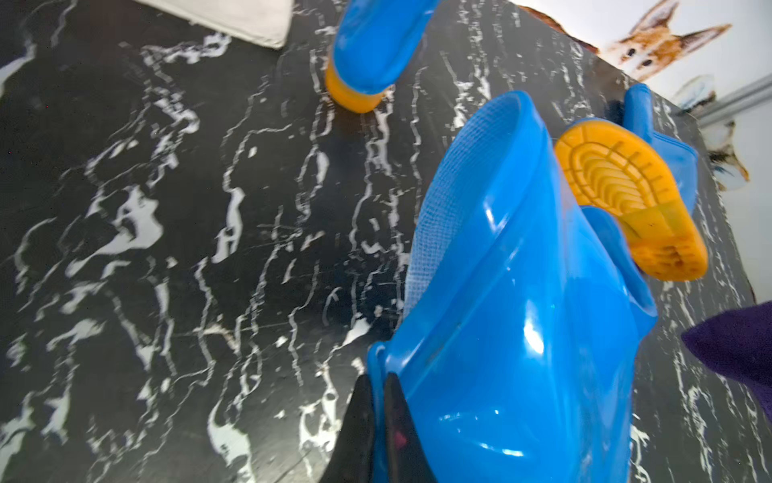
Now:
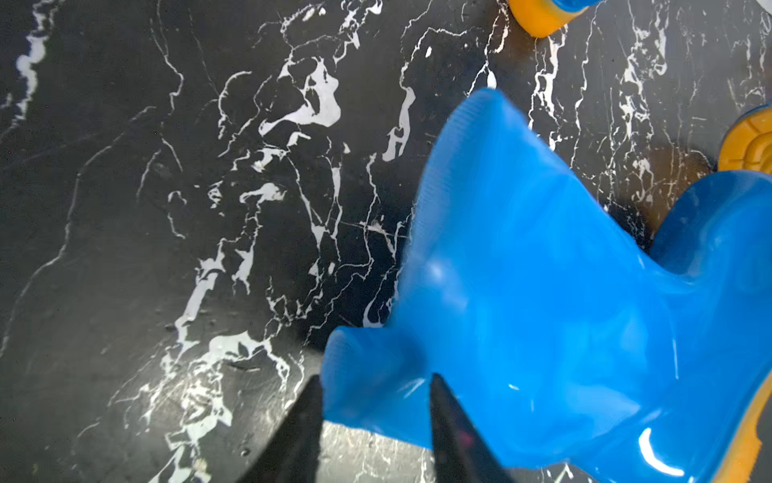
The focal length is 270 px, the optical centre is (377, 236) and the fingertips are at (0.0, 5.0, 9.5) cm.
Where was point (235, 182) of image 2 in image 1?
[41, 331]
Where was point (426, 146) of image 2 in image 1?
[261, 237]
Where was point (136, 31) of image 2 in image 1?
out of view
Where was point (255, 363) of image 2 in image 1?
out of view
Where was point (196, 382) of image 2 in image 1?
out of view
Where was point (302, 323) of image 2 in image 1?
[135, 453]
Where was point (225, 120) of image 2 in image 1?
[26, 272]
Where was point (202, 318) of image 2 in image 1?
out of view
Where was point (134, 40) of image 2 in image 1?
out of view
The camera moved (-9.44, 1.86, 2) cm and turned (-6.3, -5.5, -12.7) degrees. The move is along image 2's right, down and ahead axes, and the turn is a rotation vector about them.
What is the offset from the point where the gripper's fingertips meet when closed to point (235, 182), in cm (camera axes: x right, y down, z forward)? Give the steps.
Match in image 1: (41, 331)
Lens distortion: small
With the camera's turn undone = (41, 331) rotated by (6.3, 5.5, 12.7) degrees = (97, 227)
Disparity in x = 97 - 235 = -138 px
Pixels from centre = 97 - 377 = -280 px
Depth = (focal length · move right - pixels from centre · move ahead) / disparity = (270 · (-9.44) - (-280) · 2) / (-138) = (-2548.8 - (-560)) / (-138) = -1988.8 / (-138) = 14.4 cm
Right of the camera ≈ -7.6 cm
Down from the camera ≈ -2.7 cm
Offset = (right, down, depth) - fingertips = (-7.6, -2.7, 14.4) - (0.0, 5.0, 9.5) = (-7.6, -7.7, 4.9) cm
Between the fingers? no
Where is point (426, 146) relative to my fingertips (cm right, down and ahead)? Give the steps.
Match in image 1: (261, 237)
Lens distortion: small
With the camera's turn undone = (261, 237) rotated by (6.3, 5.5, 12.7) degrees = (295, 186)
Disparity in x = 295 - 426 = -131 px
Pixels from centre = 295 - 377 = -82 px
Depth = (focal length · move right - pixels from centre · move ahead) / disparity = (270 · (-9.44) - (-82) · 2) / (-131) = (-2548.8 - (-164)) / (-131) = -2384.8 / (-131) = 18.2 cm
Right of the camera ≈ 3.3 cm
Down from the camera ≈ -5.6 cm
Offset = (right, down, depth) - fingertips = (3.3, -5.6, 18.2) - (0.0, 5.0, 9.5) = (3.3, -10.6, 8.7) cm
Between the fingers? no
